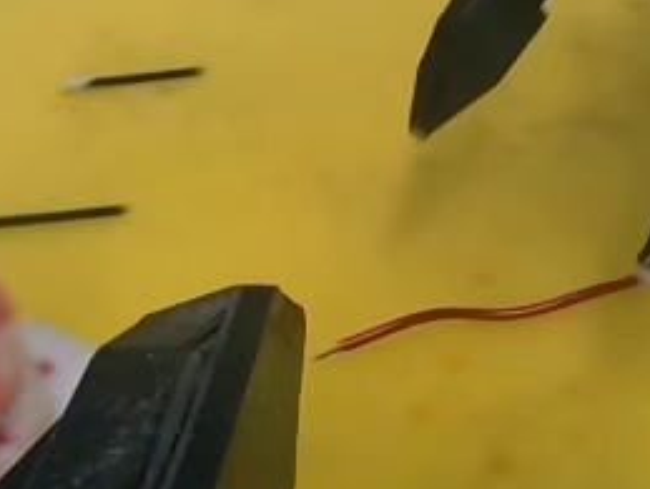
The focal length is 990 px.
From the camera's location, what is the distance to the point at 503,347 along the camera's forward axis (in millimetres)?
243

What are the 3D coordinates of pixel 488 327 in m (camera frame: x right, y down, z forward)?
(0.042, 0.021, 0.249)

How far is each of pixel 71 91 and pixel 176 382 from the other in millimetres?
306

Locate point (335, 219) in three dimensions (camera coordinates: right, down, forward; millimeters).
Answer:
(4, -7, 289)

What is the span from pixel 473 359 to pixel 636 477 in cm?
5.0

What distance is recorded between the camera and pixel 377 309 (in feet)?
0.847

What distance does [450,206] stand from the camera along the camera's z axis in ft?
0.949

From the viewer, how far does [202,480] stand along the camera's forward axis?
0.064 m

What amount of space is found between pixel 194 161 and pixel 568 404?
0.149 metres

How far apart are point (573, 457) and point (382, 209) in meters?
0.103

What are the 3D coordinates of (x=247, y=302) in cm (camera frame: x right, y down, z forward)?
(-0.6, 0.5, 8.4)

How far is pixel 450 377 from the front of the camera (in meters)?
0.237

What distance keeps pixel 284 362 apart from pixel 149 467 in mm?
27

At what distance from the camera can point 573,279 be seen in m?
0.260

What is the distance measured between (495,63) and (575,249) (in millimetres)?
56

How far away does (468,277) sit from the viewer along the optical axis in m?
0.265

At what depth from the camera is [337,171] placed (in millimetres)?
308

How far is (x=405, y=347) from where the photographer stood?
24.6 cm
